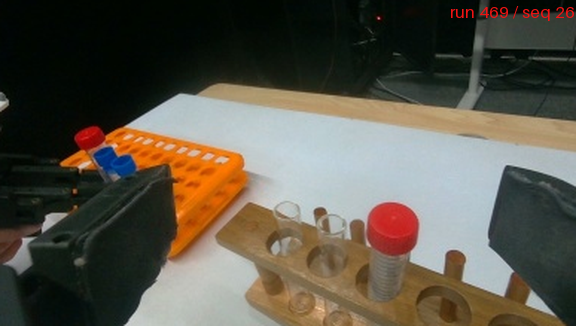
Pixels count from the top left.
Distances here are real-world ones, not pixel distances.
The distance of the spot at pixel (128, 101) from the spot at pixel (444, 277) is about 4 feet.
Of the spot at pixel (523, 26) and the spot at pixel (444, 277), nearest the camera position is the spot at pixel (444, 277).
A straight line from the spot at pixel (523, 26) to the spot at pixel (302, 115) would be 5 feet long.
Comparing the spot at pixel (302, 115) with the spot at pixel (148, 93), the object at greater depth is the spot at pixel (148, 93).
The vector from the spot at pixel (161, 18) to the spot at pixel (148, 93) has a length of 1 foot.
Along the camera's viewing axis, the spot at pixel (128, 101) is 4 feet out.
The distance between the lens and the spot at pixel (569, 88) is 5 feet.
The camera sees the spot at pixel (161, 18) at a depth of 4 feet.
